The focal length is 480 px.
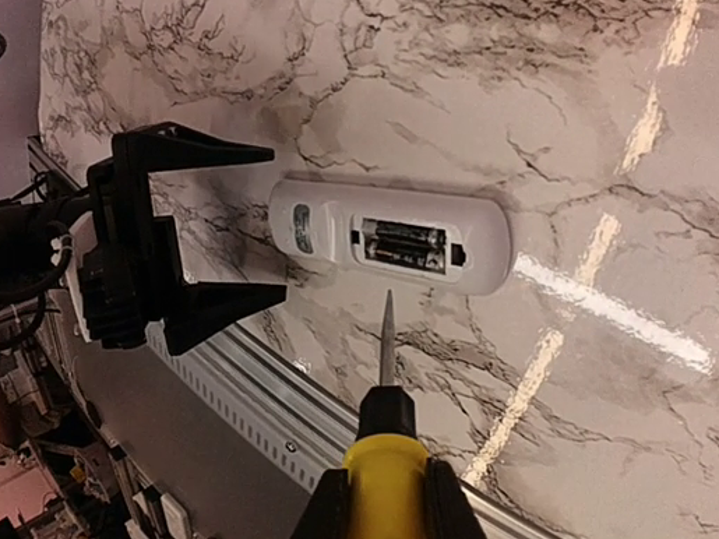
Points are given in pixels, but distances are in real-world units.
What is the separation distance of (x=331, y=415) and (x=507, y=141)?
229 millimetres

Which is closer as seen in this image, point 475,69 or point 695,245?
point 695,245

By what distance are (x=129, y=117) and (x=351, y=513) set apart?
0.41 metres

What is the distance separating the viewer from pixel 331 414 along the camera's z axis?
33.7 cm

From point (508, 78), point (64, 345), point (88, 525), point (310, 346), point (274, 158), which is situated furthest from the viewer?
point (88, 525)

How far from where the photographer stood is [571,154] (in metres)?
0.18

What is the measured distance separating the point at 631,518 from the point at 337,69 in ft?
0.97

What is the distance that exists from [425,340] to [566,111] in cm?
14.2

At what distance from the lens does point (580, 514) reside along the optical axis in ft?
0.77

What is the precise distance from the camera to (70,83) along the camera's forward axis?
1.488 feet

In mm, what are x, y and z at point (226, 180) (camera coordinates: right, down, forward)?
(-92, -61, 323)

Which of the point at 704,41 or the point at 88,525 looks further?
the point at 88,525

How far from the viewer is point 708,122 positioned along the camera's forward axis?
0.14 metres

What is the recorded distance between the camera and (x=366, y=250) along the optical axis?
0.24 meters

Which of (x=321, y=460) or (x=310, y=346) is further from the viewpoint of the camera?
(x=321, y=460)

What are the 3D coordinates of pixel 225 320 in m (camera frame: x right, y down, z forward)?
(-0.080, 0.031, 0.280)

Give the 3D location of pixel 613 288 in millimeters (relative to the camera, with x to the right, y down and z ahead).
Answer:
(110, 9, 189)

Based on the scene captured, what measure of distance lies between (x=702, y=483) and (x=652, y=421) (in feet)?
0.16

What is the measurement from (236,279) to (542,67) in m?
0.26

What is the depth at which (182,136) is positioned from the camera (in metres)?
0.27

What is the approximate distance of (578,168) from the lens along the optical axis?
183 mm

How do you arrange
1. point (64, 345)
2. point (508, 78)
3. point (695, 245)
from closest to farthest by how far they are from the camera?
point (695, 245), point (508, 78), point (64, 345)

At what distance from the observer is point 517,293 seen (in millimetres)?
219
